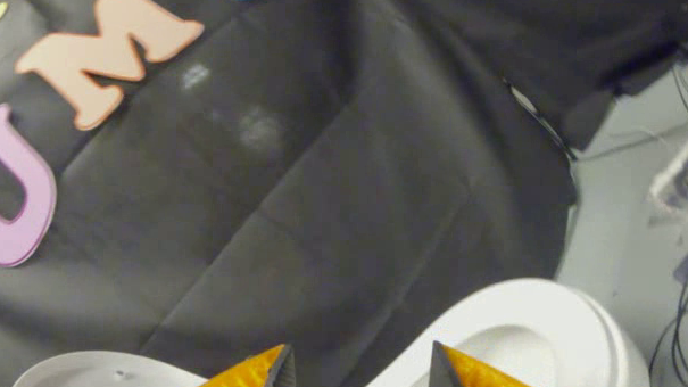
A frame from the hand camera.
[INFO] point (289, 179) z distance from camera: 64.9 cm.
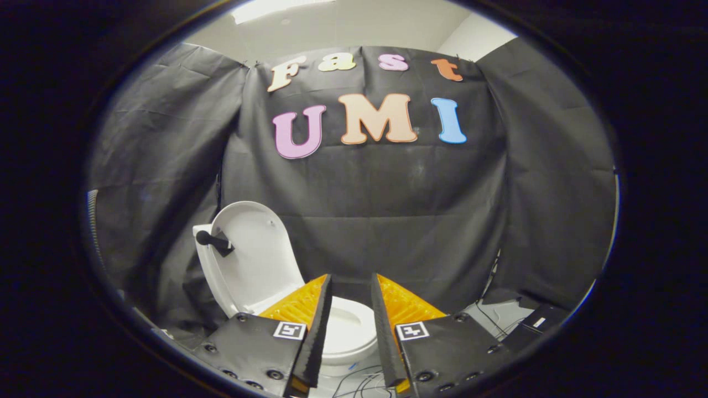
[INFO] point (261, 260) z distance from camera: 52.1 cm.
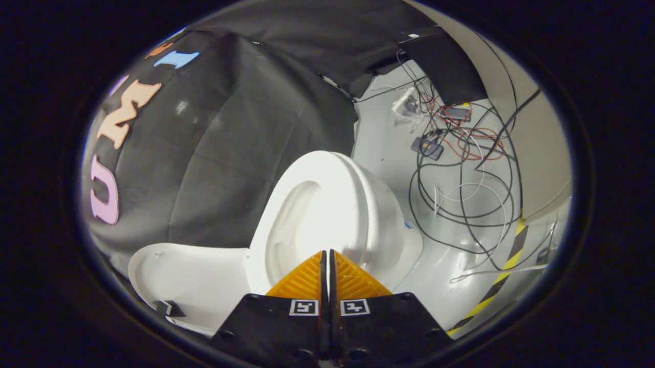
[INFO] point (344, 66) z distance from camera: 65.9 cm.
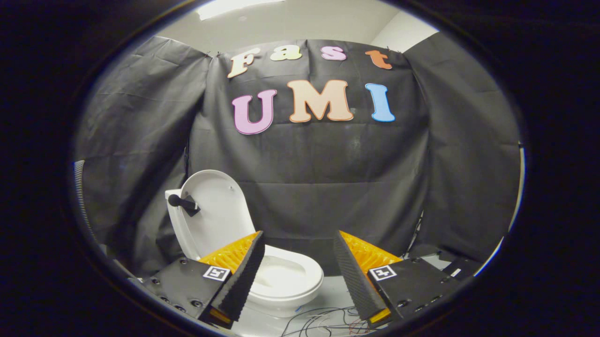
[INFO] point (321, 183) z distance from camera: 75.0 cm.
